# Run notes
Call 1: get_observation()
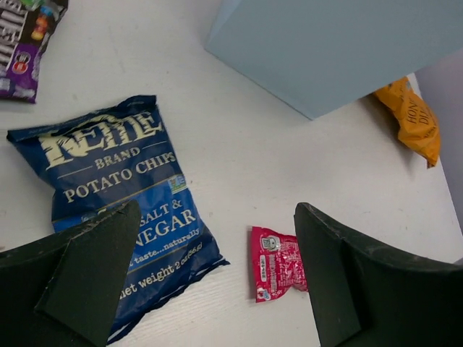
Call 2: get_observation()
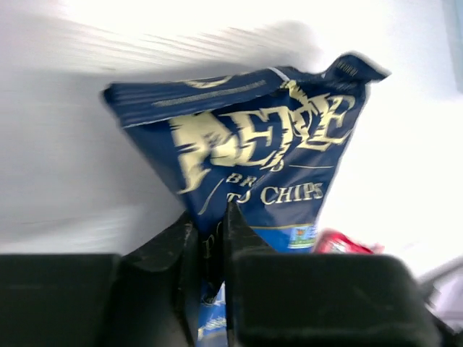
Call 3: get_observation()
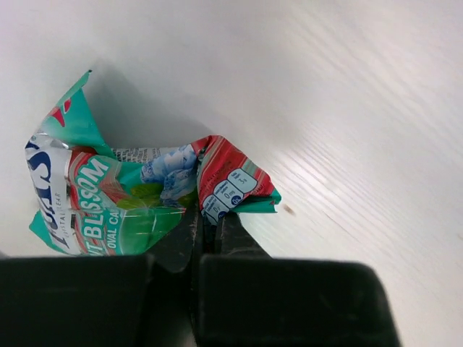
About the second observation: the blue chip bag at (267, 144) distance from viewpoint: 121mm
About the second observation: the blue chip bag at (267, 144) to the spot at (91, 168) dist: 85mm
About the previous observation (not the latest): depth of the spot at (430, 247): 509mm
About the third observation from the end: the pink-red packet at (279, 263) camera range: 357mm
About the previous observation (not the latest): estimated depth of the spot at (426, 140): 321mm
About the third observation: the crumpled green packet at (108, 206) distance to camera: 140mm
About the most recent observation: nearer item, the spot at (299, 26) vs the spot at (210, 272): the spot at (210, 272)
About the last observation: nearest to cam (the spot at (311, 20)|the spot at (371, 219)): the spot at (311, 20)
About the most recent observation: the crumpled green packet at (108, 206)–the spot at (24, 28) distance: 101mm
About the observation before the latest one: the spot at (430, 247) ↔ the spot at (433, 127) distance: 299mm
